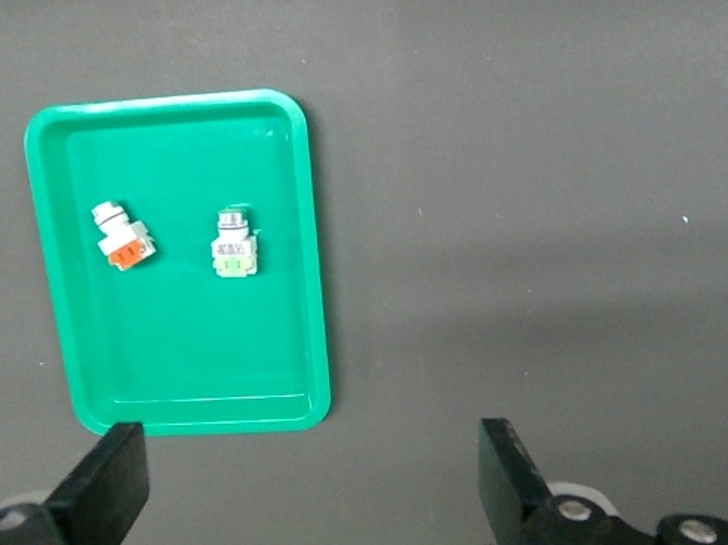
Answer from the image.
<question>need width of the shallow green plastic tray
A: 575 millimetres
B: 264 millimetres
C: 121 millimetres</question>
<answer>B</answer>
